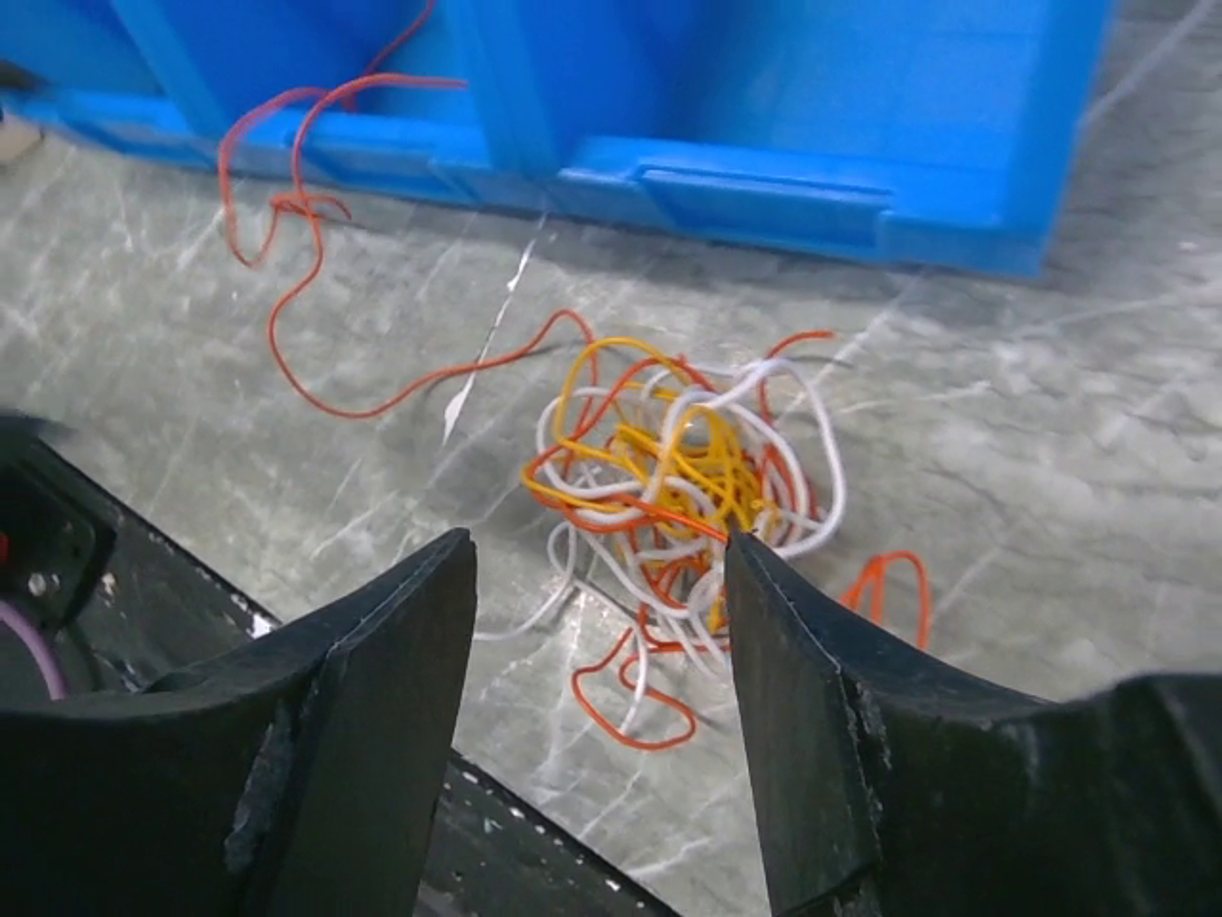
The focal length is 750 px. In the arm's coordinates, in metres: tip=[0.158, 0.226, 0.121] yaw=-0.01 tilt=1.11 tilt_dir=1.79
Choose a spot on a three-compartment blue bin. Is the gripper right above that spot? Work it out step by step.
Three-compartment blue bin: pixel (863, 128)
Where the gripper would land: (753, 566)
Error right in the image ≈ 0.044 m
Error up in the image ≈ 0.146 m
Image right, in the arm's axes = (cos(yaw), sin(yaw)) = (cos(-0.01), sin(-0.01)) = (1.000, -0.010)
Image up, in the arm's axes = (-sin(yaw), cos(yaw)) = (0.010, 1.000)
Move = error right * image right + error up * image up = 0.044 * (1.000, -0.010) + 0.146 * (0.010, 1.000) = (0.045, 0.146) m
New position = tip + move = (0.158, 0.226) + (0.045, 0.146) = (0.203, 0.372) m
Length of the move = sqrt(0.045^2 + 0.146^2) = 0.153 m
Lined up (within 0.02 m)? 0.153 >= 0.02, so no
